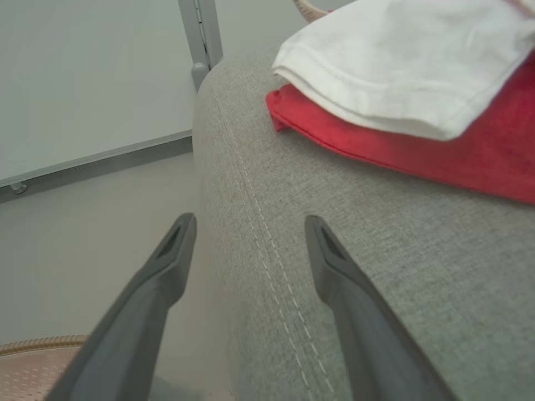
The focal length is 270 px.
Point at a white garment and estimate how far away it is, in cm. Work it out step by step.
Pixel: (413, 73)
Endpoints: (272, 70), (515, 70)
Apparent size = 515 − 272 = 243 px
True size ≈ 10.7 cm
Distance = focal length × true size ÷ apparent size = 270 × 10.7 ÷ 243 = 11.9 cm
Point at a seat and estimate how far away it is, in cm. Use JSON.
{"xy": [384, 250], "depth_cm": 10.9}
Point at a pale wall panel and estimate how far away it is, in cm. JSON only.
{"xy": [23, 83], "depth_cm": 58.3}
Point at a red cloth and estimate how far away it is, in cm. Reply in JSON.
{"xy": [469, 145], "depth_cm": 9.9}
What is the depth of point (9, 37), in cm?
52.4
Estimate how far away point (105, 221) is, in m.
0.652
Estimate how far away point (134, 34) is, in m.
0.578
